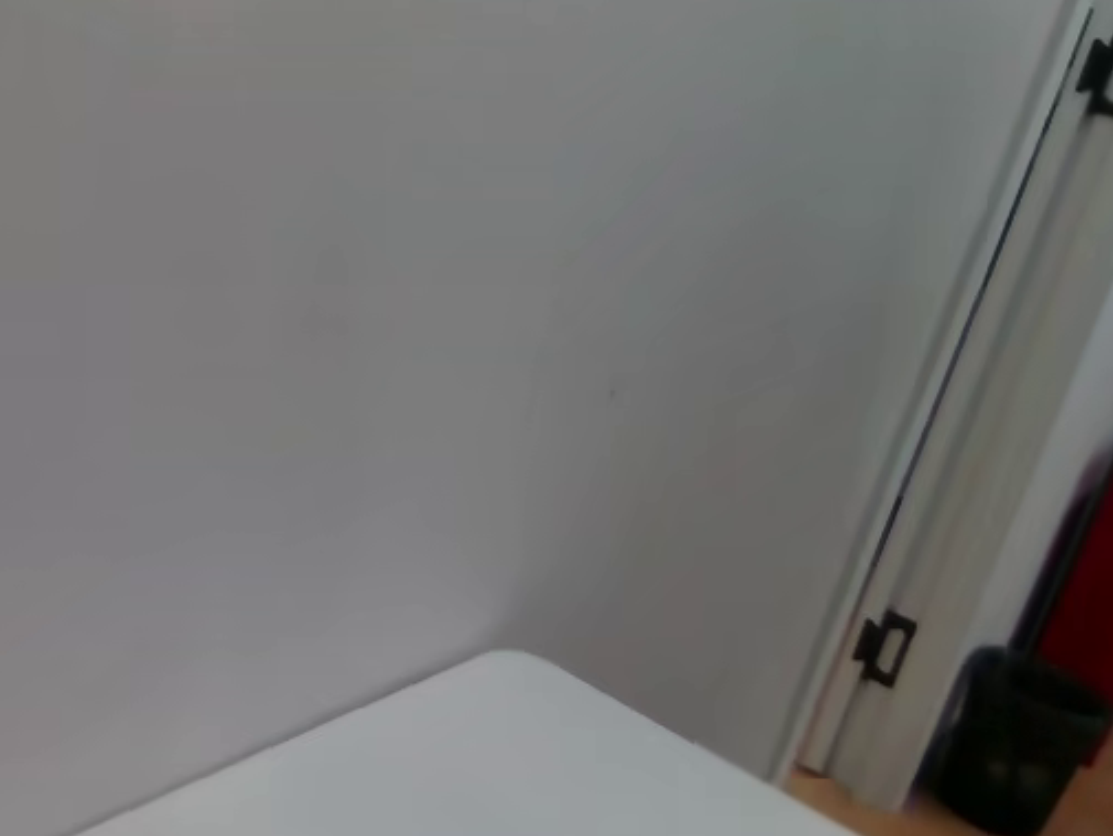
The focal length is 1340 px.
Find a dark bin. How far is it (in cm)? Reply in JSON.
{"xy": [1008, 746], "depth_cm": 175.9}
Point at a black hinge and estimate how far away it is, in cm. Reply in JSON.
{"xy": [880, 647], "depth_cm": 173.2}
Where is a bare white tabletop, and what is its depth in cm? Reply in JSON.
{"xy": [479, 812], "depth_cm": 59.4}
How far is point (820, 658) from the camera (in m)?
1.275
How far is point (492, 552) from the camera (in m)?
0.698
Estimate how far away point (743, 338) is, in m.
0.859
